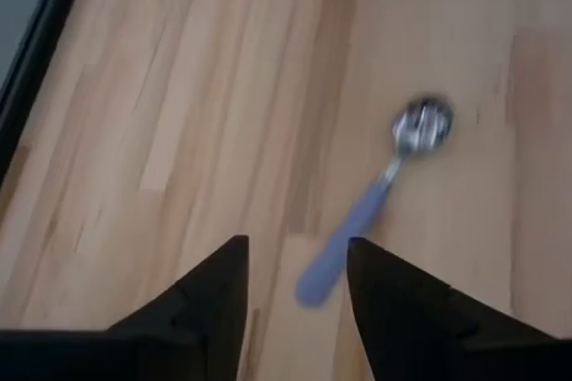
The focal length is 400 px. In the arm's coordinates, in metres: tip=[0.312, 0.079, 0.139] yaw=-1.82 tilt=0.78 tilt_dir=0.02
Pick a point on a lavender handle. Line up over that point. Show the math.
Lavender handle: pixel (322, 273)
Spot straight below the gripper: (348, 313)
Offset right in the image ≈ -0.014 m
Offset up in the image ≈ 0.024 m
Image right, in the arm's axes = (cos(yaw), sin(yaw)) = (cos(-1.82), sin(-1.82)) = (-0.247, -0.969)
Image up, in the arm's axes = (-sin(yaw), cos(yaw)) = (0.969, -0.247)
Move = offset right × image right + offset up × image up = -0.014 × (-0.247, -0.969) + 0.024 × (0.969, -0.247) = (0.027, 0.008) m
Goal = tip + move = (0.312, 0.079) + (0.027, 0.008) = (0.339, 0.087) m
Distance to move = √(0.027² + 0.008²) = 0.028 m
Lined up before the move (within 0.02 m)? 0.028 ≥ 0.02, so no
